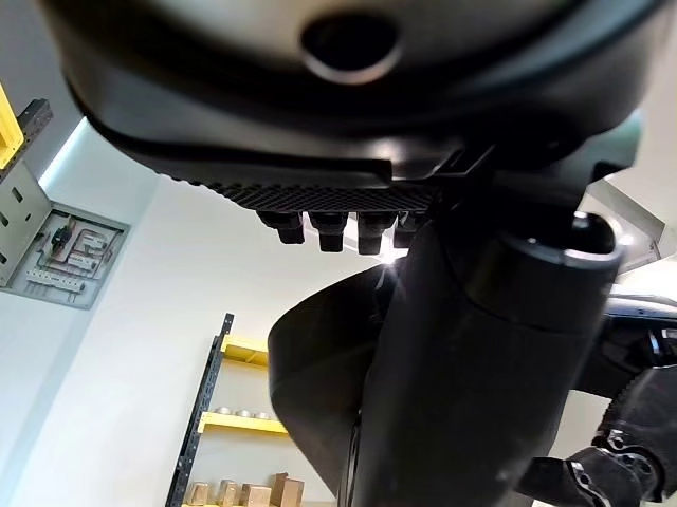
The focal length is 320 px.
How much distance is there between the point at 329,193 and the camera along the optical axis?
0.249ft

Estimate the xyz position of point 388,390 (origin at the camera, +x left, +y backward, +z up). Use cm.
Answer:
(-0.9, -8.5, -3.3)

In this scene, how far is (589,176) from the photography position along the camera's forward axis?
0.206 ft

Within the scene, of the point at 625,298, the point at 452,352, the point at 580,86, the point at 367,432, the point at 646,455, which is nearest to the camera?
the point at 580,86

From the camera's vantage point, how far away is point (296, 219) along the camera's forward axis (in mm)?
108

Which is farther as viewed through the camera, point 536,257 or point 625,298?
point 625,298

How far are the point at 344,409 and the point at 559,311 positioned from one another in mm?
89

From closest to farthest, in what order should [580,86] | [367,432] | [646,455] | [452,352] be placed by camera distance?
[580,86] → [452,352] → [367,432] → [646,455]

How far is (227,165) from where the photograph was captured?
6.2 centimetres

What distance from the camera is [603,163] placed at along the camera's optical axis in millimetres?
62

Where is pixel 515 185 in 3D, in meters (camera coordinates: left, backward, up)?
(-0.031, -0.062, 0.016)

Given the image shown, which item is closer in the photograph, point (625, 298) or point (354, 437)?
point (354, 437)

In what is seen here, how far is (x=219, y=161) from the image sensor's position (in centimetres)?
6.0

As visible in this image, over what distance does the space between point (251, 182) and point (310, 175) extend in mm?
14

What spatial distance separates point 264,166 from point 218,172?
0.01 meters

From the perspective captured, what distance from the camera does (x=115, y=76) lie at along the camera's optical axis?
4.8 centimetres

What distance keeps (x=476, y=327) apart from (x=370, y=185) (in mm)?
37

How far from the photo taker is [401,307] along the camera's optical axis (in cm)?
8.0

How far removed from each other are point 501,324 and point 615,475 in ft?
0.68

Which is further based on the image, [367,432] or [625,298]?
[625,298]

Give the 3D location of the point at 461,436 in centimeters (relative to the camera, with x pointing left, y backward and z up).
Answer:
(-2.6, -7.6, -4.1)

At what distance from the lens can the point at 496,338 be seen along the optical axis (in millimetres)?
66

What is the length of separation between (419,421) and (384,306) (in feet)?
0.14
